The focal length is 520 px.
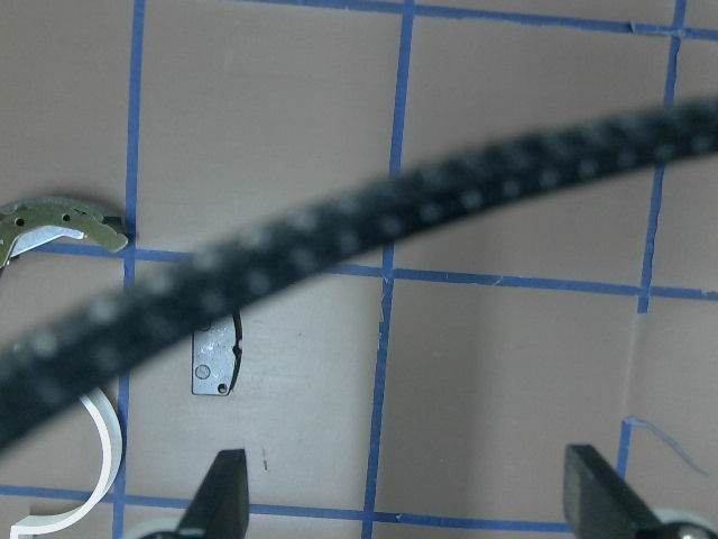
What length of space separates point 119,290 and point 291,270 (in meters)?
0.405

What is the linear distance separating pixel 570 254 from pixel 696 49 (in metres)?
0.216

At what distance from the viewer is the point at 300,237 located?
14.2cm

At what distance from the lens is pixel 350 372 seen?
1.613 feet

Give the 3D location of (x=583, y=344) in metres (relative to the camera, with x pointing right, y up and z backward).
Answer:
(0.210, -0.069, -0.492)

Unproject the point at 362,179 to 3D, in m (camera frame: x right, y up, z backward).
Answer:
(0.001, 0.085, -0.477)

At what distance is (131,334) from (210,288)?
0.079 ft

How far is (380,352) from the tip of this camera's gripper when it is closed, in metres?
0.331

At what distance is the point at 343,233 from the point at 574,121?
1.196 feet

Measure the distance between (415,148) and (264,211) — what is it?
0.493 feet

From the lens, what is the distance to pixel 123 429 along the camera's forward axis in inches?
19.44

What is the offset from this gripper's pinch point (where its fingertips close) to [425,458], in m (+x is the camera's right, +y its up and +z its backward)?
(0.049, -0.122, -0.339)

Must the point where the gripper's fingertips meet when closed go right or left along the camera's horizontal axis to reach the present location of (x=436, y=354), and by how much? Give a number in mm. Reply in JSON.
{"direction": "right", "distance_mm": 58}

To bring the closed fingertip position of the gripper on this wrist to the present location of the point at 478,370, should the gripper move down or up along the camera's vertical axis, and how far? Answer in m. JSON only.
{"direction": "down", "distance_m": 0.036}

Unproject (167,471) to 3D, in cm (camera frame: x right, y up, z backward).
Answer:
(-18.6, -19.1, -49.8)

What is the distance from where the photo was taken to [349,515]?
1.651ft

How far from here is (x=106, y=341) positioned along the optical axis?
0.404 ft

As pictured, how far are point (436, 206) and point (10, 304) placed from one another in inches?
19.04

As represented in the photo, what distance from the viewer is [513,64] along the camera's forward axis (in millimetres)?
469

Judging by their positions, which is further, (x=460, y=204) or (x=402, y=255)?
(x=402, y=255)

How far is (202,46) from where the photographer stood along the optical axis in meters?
0.465

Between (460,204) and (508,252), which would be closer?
(460,204)

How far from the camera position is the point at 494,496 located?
0.503 metres

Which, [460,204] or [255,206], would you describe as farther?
[255,206]

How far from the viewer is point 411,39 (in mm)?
467
